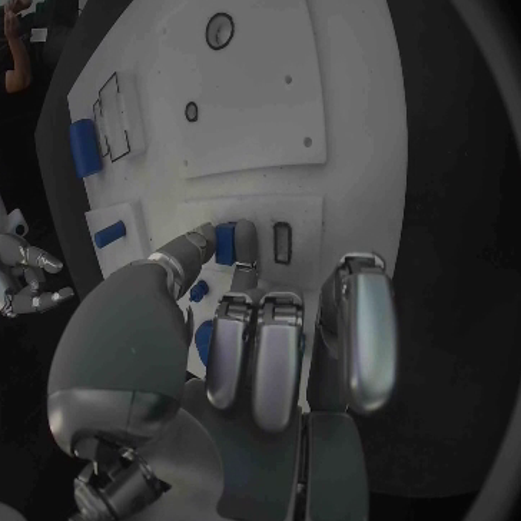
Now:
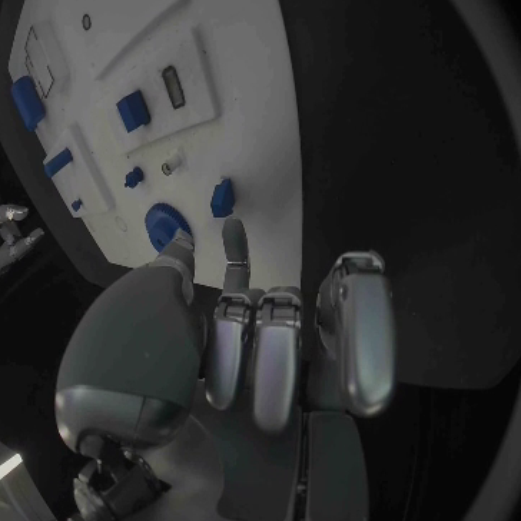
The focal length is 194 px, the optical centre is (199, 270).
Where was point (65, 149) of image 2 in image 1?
[119, 221]
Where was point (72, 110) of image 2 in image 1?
[138, 188]
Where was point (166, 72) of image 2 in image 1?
[279, 225]
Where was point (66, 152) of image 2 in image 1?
[120, 225]
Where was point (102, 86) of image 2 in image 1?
[187, 187]
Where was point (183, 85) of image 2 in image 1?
[293, 246]
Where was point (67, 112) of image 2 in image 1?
[132, 186]
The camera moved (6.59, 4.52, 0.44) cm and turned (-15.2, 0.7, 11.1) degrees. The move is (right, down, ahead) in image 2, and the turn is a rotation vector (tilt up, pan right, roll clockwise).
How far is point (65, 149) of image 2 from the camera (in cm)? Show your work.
In image 1: (119, 221)
Lens distortion: too large to triangulate
Depth by eye ≈ 20.3 cm
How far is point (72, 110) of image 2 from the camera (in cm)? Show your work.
In image 1: (138, 188)
Lens distortion: too large to triangulate
Depth by eye ≈ 17.6 cm
